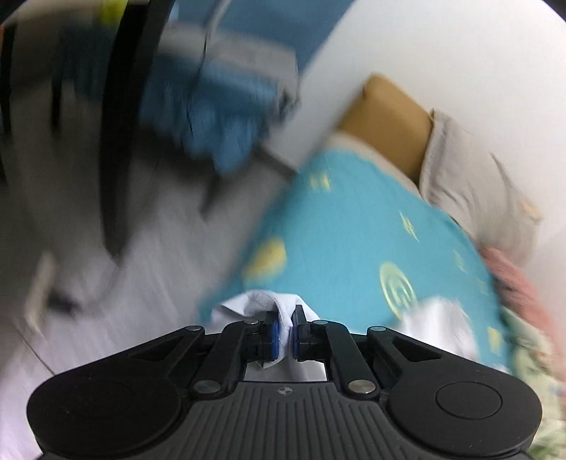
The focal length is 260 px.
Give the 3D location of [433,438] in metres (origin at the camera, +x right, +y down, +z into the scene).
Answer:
(0.030, 0.040, 0.037)

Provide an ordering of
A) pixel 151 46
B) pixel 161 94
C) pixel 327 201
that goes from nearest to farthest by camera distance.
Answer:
pixel 151 46
pixel 327 201
pixel 161 94

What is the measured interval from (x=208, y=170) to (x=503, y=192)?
102.9 cm

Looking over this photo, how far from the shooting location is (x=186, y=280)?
0.653 metres

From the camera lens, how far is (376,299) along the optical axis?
11.89 inches

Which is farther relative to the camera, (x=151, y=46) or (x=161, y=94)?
(x=161, y=94)

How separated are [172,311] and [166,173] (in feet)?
1.591

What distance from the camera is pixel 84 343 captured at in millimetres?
431

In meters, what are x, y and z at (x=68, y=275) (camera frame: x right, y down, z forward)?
(-0.540, 0.072, 0.487)

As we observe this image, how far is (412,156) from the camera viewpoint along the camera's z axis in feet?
2.295

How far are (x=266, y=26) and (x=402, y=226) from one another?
80.4 cm

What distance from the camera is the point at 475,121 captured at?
0.694 metres

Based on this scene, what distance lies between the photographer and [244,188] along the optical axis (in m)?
0.954

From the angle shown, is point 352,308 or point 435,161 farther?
point 435,161

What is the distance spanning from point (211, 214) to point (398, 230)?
0.587 metres

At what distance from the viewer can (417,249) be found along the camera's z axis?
0.416 metres

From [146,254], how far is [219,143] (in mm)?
345

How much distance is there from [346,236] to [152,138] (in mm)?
885

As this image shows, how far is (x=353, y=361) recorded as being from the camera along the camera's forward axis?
7.2cm

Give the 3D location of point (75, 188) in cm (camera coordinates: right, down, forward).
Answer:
(-65.7, -18.1, 61.5)

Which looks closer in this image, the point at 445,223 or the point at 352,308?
the point at 352,308

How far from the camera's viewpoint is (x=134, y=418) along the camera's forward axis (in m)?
0.042

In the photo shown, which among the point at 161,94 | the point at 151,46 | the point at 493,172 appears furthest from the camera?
the point at 493,172
